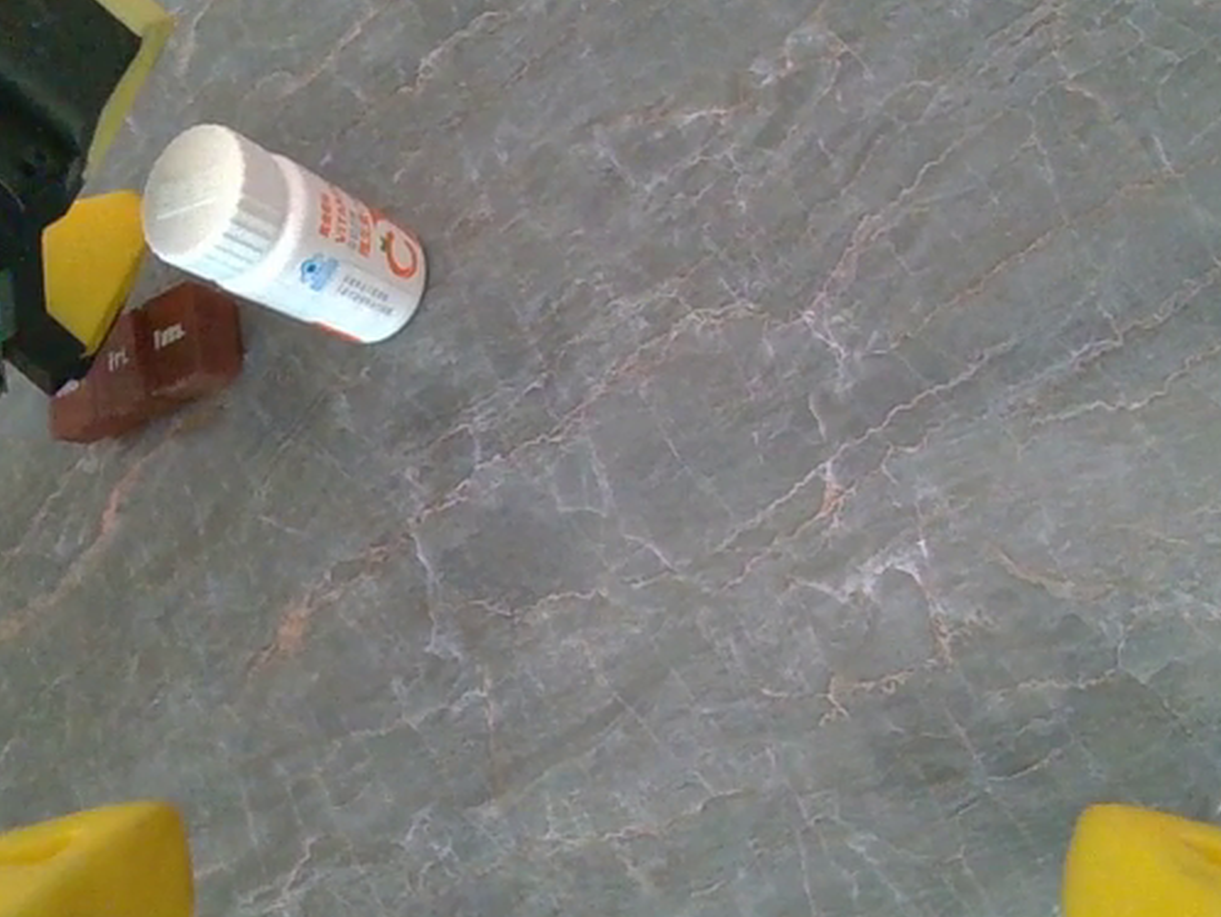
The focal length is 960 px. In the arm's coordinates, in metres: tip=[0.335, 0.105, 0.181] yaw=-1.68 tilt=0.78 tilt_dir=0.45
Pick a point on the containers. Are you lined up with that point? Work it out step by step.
Containers: at (145, 369)
Going straight down, the gripper lands at: (940, 739)
Error right in the image ~ -0.274 m
Error up in the image ~ 0.128 m
Image right, in the arm's axes = (cos(yaw), sin(yaw)) = (cos(-1.68), sin(-1.68)) = (-0.109, -0.994)
Image up, in the arm's axes = (-sin(yaw), cos(yaw)) = (0.994, -0.109)
Move = error right * image right + error up * image up = -0.274 * (-0.109, -0.994) + 0.128 * (0.994, -0.109) = (0.157, 0.258) m
Target = tip + move = (0.335, 0.105) + (0.157, 0.258) = (0.492, 0.363) m
Distance to move = sqrt(0.157**2 + 0.258**2) = 0.302 m
Lined up (within 0.02 m)? 0.302 >= 0.02, so no
